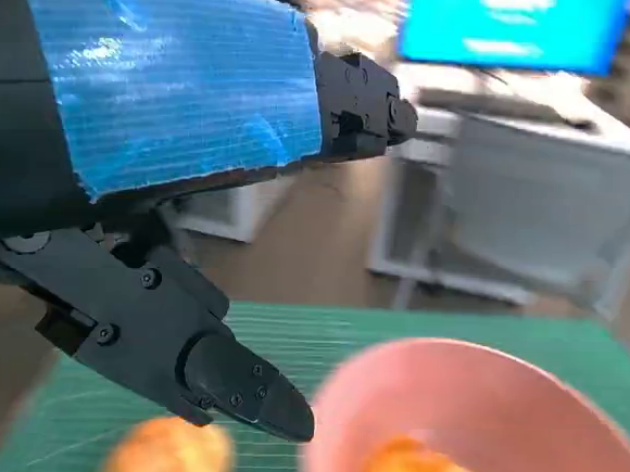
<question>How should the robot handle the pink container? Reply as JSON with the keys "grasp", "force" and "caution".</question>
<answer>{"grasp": "pinch the rim with one finger inside and one outside", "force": "gentle but firm", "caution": "keep it level so the orange contents don't spill"}</answer>
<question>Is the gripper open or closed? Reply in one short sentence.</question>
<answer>The gripper is open.</answer>
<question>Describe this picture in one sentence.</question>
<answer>A black gripper with blue tape on it is above a green surface holding a pink bowl and blurry orange items, with grey office furniture and a bright blue screen in the background.</answer>
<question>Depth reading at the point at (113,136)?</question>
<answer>That's 5.6 cm.</answer>
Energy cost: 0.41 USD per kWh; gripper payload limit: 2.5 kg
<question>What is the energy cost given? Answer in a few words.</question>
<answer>0.41 USD per kWh</answer>
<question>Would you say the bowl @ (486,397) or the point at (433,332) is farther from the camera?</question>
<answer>The point at (433,332), it's more distant.</answer>
